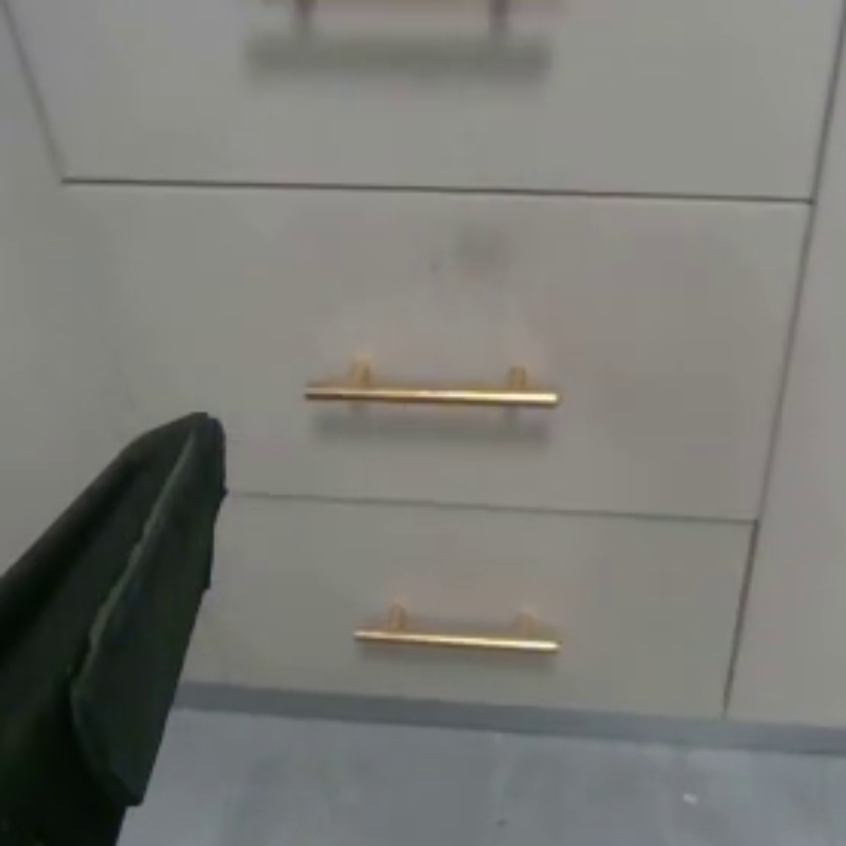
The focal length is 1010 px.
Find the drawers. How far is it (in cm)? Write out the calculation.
Pixel: (447, 306)
Endpoints: (125, 343), (779, 361)
Size in the image = √((779 - 125)² + (361 - 343)²) = 654 px
Actual size ≈ 39.9 cm
Distance = focal length · actual size / size in the image = 1010 · 39.9 / 654 = 61.6 cm
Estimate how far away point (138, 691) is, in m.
0.107
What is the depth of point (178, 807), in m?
0.882
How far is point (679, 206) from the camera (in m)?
0.522
